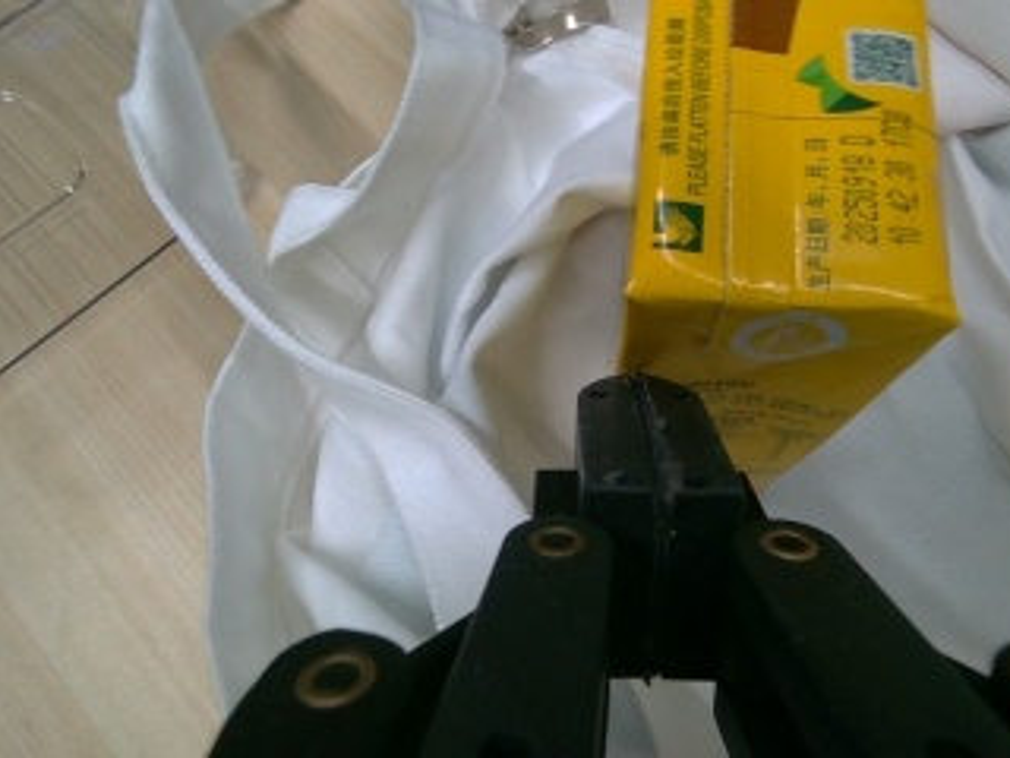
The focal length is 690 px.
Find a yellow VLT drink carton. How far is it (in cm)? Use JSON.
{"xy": [790, 301], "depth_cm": 8.2}
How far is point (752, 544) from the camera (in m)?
0.070
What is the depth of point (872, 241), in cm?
8.3
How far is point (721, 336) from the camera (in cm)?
9.2
